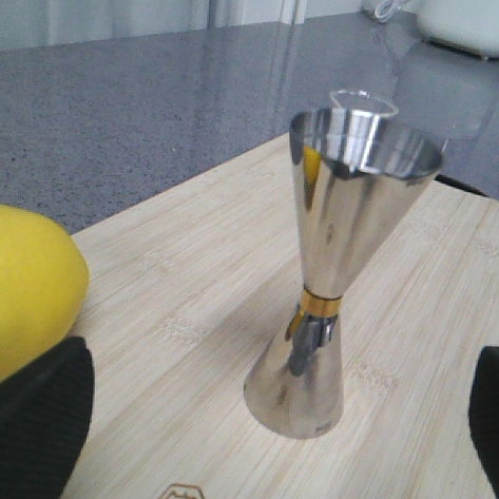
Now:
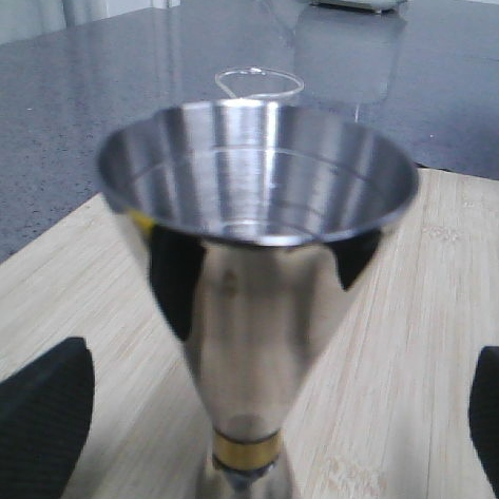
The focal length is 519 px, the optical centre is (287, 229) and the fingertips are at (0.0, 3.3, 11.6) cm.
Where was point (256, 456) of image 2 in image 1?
[324, 309]
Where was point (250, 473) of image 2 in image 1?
[318, 320]
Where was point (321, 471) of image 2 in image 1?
[354, 366]
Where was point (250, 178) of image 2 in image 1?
[355, 155]
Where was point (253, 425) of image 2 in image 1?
[327, 286]
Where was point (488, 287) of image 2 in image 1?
out of view
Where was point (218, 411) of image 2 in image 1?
[309, 272]
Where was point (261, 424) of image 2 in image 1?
[331, 286]
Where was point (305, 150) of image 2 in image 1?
[388, 144]
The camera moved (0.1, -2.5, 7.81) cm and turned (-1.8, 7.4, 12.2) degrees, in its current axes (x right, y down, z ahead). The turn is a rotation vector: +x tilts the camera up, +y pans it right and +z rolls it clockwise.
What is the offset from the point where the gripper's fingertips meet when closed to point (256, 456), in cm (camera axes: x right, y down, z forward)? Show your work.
Same point in image 1: (324, 309)
Lens distortion: small
With the camera's turn undone = (324, 309) rotated by (1.8, -7.4, -12.2) degrees = (272, 290)
Disparity in y = 290 − 456 = -166 px
Pixels from centre = 290 − 229 = 61 px
Depth = (focal length × move down − pixels from centre × move ahead) ÷ disparity = (519 × (-2.5) − 61 × 7.81) ÷ (-166) = (-1297.5 − 476.41) ÷ (-166) = -1773.91 ÷ (-166) = 10.7 cm
Right of the camera = (x − centre x) × depth ÷ focal length = (256 − 287) × 10.7 ÷ 519 = -0.6 cm
Down from the camera = (y − centre y) × depth ÷ focal length = (456 − 229) × 10.7 ÷ 519 = 4.7 cm
Offset = (right, down, depth) − fingertips = (-0.6, 4.7, 10.7) − (0.0, 3.3, 11.6) = (-0.6, 1.4, -0.9) cm
Would the fingertips close on that exact spot? yes
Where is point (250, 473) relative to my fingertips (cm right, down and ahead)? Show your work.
Same point in image 1: (318, 320)
Lens distortion: small
With the camera's turn undone = (318, 320) rotated by (1.8, -7.4, -12.2) degrees = (268, 302)
Disparity in y = 302 − 473 = -171 px
Pixels from centre = 302 − 229 = 73 px
Depth = (focal length × move down − pixels from centre × move ahead) ÷ disparity = (519 × (-2.5) − 73 × 7.81) ÷ (-171) = (-1297.5 − 570.13) ÷ (-171) = -1867.63 ÷ (-171) = 10.9 cm
Right of the camera = (x − centre x) × depth ÷ focal length = (250 − 287) × 10.9 ÷ 519 = -0.8 cm
Down from the camera = (y − centre y) × depth ÷ focal length = (473 − 229) × 10.9 ÷ 519 = 5.1 cm
Offset = (right, down, depth) − fingertips = (-0.8, 5.1, 10.9) − (0.0, 3.3, 11.6) = (-0.8, 1.8, -0.7) cm
Would the fingertips close on that exact spot? maybe
